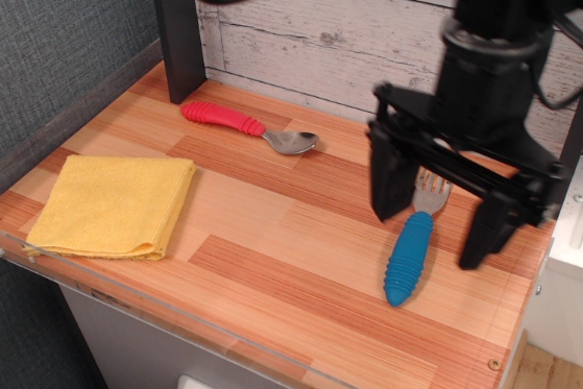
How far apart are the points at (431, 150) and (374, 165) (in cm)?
3.0
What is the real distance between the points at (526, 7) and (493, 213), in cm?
8.9
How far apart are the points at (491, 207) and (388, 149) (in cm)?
5.8
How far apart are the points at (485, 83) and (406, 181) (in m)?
0.084
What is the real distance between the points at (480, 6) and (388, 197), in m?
0.110
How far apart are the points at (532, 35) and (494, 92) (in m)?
0.026
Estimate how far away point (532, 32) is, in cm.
25.7
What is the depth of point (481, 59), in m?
0.252
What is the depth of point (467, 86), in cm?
27.0
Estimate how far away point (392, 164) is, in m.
0.314
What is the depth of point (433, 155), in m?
0.307
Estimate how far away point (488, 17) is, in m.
0.250
